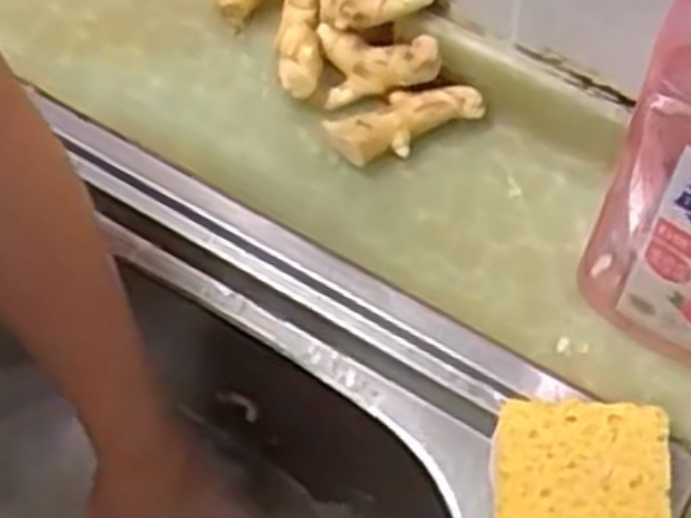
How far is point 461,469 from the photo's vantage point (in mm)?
485

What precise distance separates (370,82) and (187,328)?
0.156 meters

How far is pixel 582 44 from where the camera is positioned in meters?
0.490

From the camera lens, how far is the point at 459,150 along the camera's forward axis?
0.544 meters

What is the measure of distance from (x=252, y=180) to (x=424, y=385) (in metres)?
0.131

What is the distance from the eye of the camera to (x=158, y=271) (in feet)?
1.760

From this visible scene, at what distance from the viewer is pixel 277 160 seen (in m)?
0.542

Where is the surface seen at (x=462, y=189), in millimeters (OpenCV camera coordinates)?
(58, -34, 535)

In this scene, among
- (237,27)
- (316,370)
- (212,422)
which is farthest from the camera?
(212,422)

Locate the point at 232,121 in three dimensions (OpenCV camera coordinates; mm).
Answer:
(-56, -69, 553)

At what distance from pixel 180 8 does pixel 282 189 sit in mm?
126

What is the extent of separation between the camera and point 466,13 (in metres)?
0.519

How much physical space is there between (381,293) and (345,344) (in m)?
0.029

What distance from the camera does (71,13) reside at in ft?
1.919

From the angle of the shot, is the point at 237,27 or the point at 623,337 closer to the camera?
the point at 623,337

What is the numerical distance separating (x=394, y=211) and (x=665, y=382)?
0.149 metres

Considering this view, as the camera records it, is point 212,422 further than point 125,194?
Yes

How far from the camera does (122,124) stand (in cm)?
55.4

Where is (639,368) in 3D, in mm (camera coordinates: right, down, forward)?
(133, 49, 492)

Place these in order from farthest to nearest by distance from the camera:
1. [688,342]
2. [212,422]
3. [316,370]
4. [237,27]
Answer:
1. [212,422]
2. [237,27]
3. [316,370]
4. [688,342]

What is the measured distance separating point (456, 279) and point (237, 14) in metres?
0.190

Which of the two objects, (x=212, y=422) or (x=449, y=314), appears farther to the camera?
(x=212, y=422)

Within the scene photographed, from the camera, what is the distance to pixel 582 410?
0.459 meters
